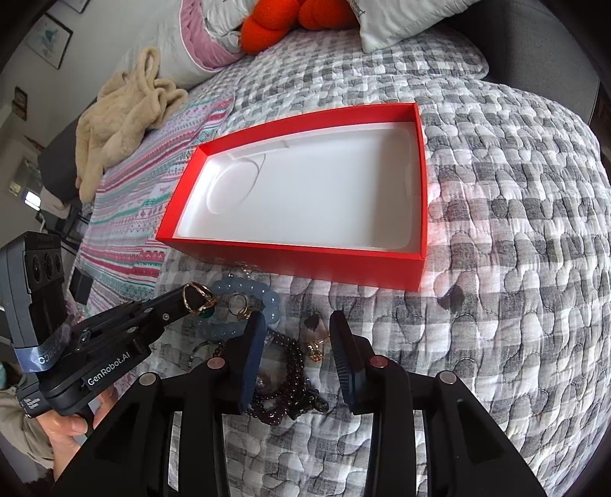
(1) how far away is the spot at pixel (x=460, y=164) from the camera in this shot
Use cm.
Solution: 13 cm
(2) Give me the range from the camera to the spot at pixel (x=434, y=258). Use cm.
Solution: 12 cm
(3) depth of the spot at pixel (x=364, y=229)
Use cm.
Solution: 11 cm
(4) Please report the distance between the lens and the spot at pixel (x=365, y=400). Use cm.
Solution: 6 cm
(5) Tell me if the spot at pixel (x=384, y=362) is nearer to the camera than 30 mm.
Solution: no
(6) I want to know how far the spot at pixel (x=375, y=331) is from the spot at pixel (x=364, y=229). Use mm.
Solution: 60 mm
